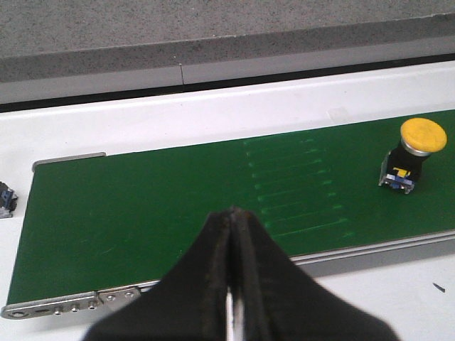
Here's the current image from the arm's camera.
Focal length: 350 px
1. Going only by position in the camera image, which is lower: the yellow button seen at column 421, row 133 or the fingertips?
the fingertips
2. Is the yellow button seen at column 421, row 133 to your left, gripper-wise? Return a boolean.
false
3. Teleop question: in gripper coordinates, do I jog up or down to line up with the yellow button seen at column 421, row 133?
down
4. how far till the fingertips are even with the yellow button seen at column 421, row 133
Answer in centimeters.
around 21.7 cm
